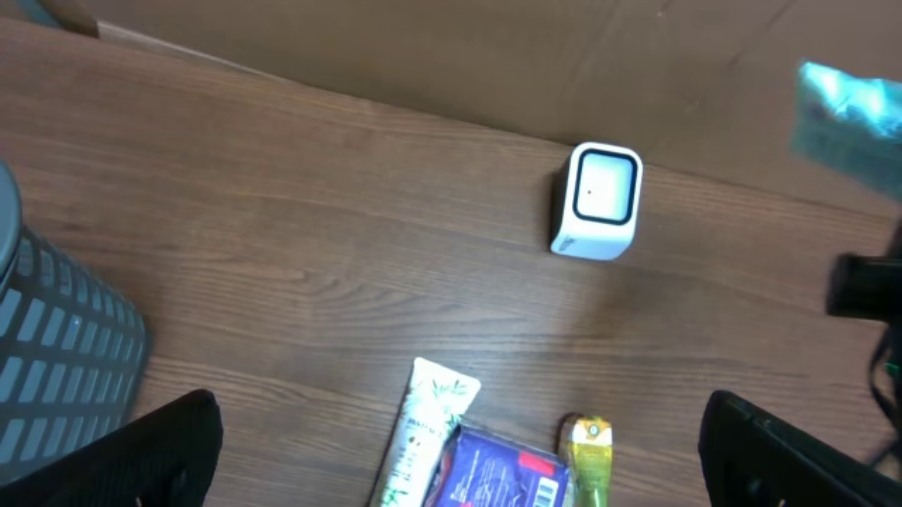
The purple packet at x=496, y=473 sits 39 centimetres from the gripper's fingertips.
Along the gripper's pointing direction, the grey basket at x=73, y=333 lies ahead of the fingertips by 20 centimetres.
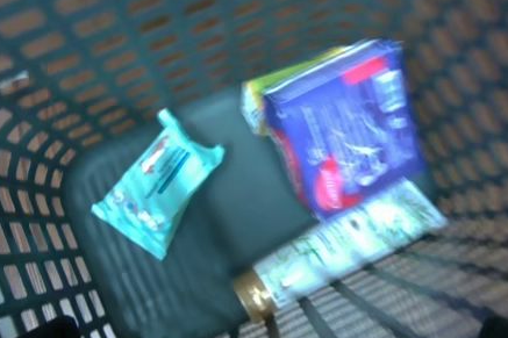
The purple packet at x=342, y=123 sits 25 centimetres from the gripper's fingertips.
Along the gripper's pointing direction, the pale teal packet at x=143, y=205 lies ahead of the fingertips by 26 centimetres.
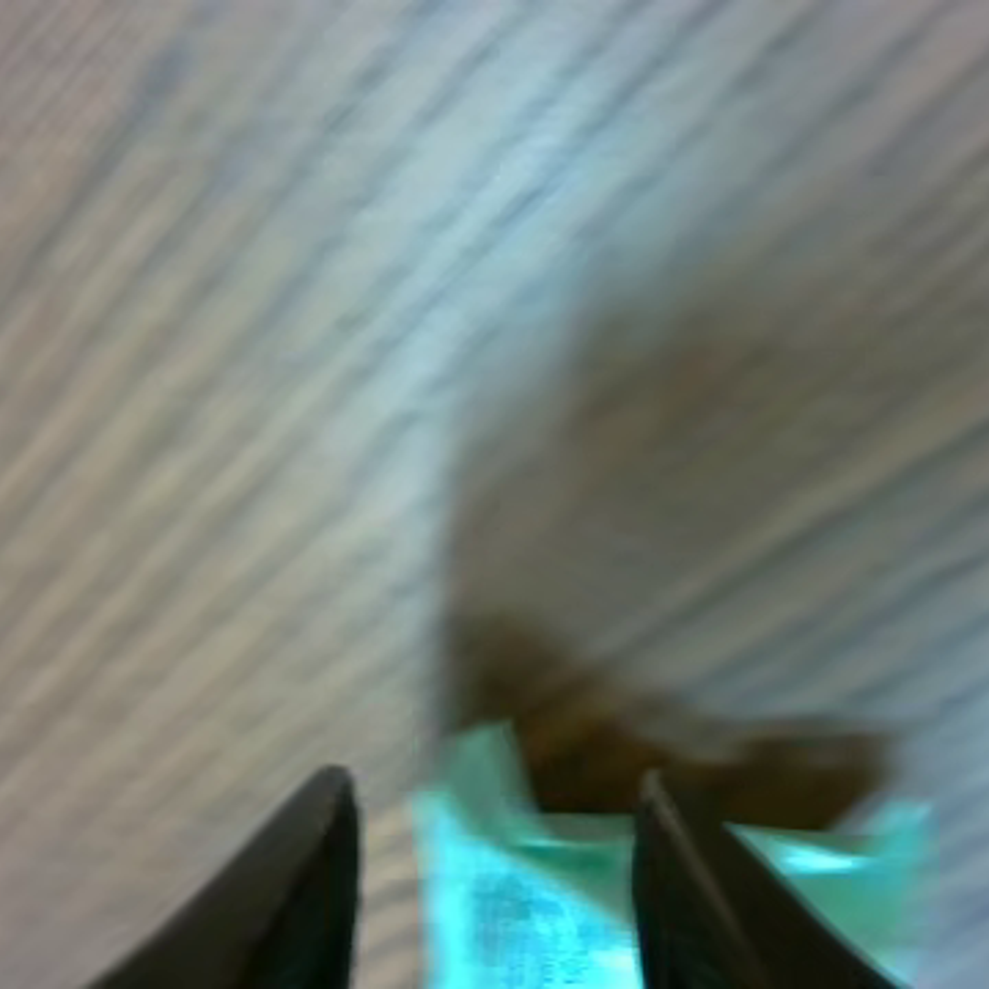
The green packet at x=520, y=866 sits 6 centimetres from the gripper's fingertips.
